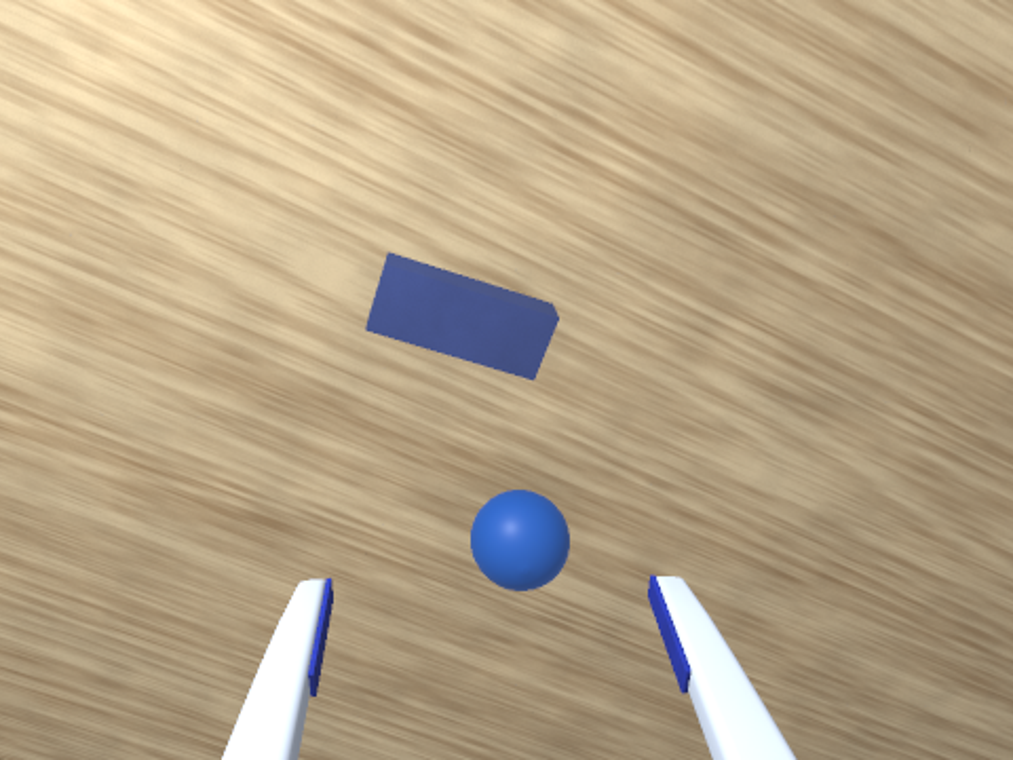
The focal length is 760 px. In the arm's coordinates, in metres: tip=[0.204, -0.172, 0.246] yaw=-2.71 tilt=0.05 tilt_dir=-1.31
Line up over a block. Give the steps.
Block: at (461, 317)
Spot straight below the gripper: (458, 292)
Error right in the picture ≈ 0.000 m
Error up in the picture ≈ -0.013 m
Picture right, in the arm's axes = (cos(yaw), sin(yaw)) = (cos(-2.71), sin(-2.71)) = (-0.908, -0.418)
Picture up, in the arm's axes = (-sin(yaw), cos(yaw)) = (0.418, -0.908)
Move = error right × picture right + error up × picture up = 0.000 × (-0.908, -0.418) + (-0.013) × (0.418, -0.908) = (-0.005, 0.012) m
New position = tip + move = (0.204, -0.172) + (-0.005, 0.012) = (0.199, -0.160) m
Length of the move = √((-0.005)² + 0.012²) = 0.013 m
Lined up before the move (within 0.02 m)? 0.013 < 0.02, so yes
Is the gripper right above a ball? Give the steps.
Ball: at (520, 541)
Spot straight below the gripper: (458, 292)
Error right in the picture ≈ 0.031 m
Error up in the picture ≈ -0.131 m
Picture right, in the arm's axes = (cos(yaw), sin(yaw)) = (cos(-2.71), sin(-2.71)) = (-0.908, -0.418)
Picture up, in the arm's axes = (-sin(yaw), cos(yaw)) = (0.418, -0.908)
Move = error right × picture right + error up × picture up = 0.031 × (-0.908, -0.418) + (-0.131) × (0.418, -0.908) = (-0.083, 0.106) m
New position = tip + move = (0.204, -0.172) + (-0.083, 0.106) = (0.121, -0.066) m
Length of the move = √((-0.083)² + 0.106²) = 0.135 m
Lined up (within 0.02 m)? 0.135 ≥ 0.02, so no
